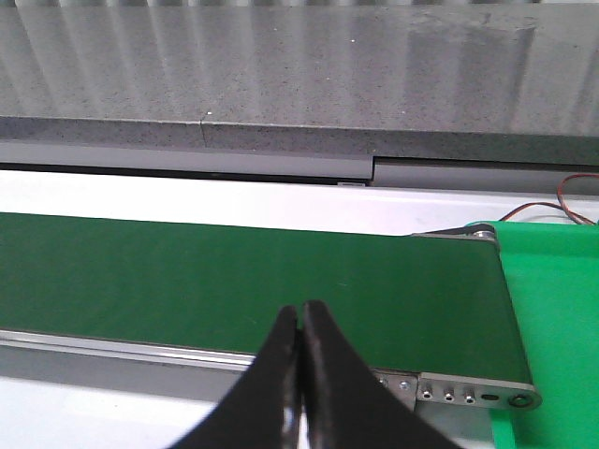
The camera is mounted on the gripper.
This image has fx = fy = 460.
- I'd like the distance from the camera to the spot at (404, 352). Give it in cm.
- About 34.2 cm.
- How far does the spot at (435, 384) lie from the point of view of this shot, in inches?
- The depth is 12.8 in.
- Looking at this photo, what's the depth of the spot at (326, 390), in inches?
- I'd estimate 2.9 in.
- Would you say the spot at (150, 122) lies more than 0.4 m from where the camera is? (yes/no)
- Yes
